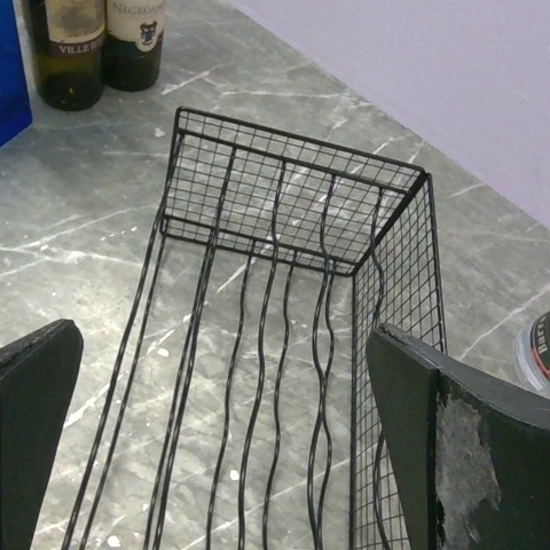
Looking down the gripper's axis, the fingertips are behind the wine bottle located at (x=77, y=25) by 38.3 cm.
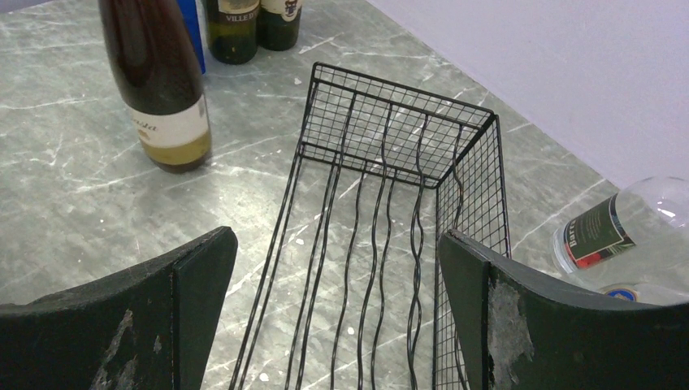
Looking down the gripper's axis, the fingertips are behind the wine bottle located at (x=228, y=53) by 39.3 cm.
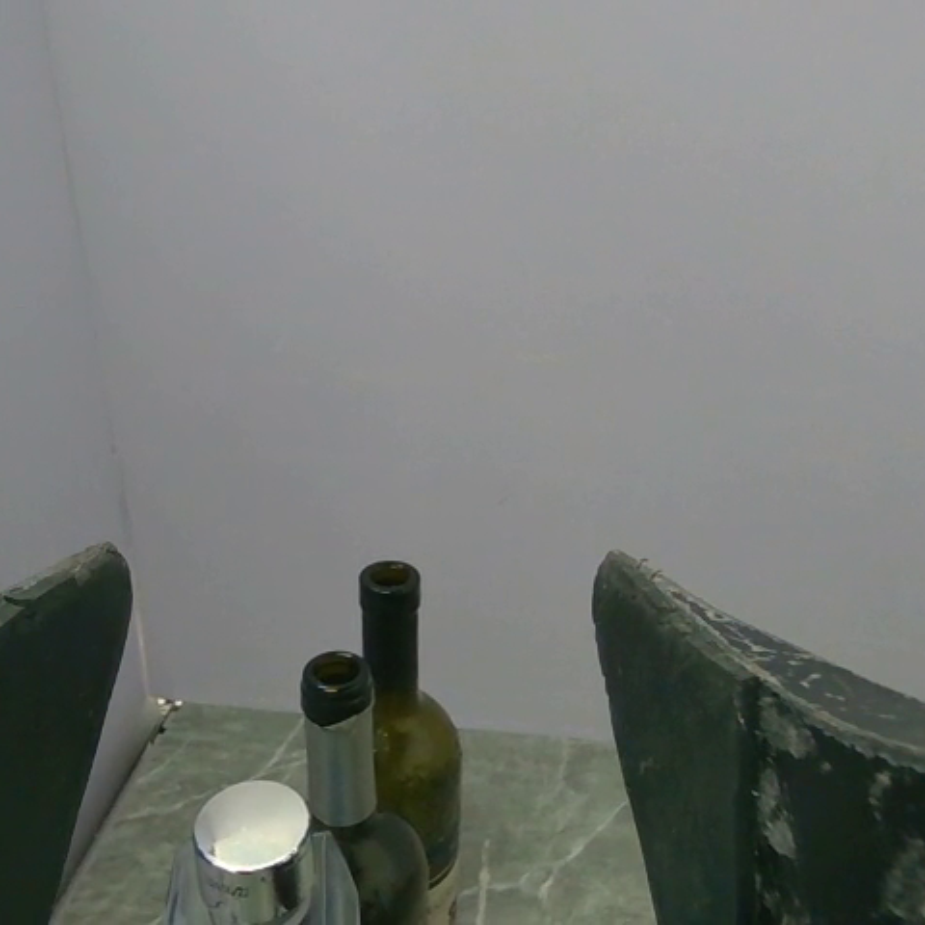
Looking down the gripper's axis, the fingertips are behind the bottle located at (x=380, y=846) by 1.8 cm.
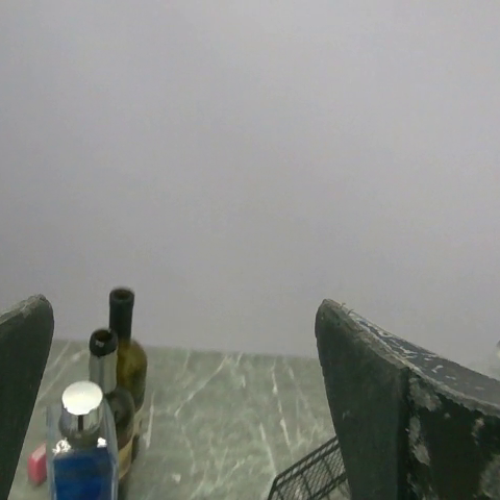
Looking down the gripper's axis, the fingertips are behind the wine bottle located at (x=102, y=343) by 13.3 cm.
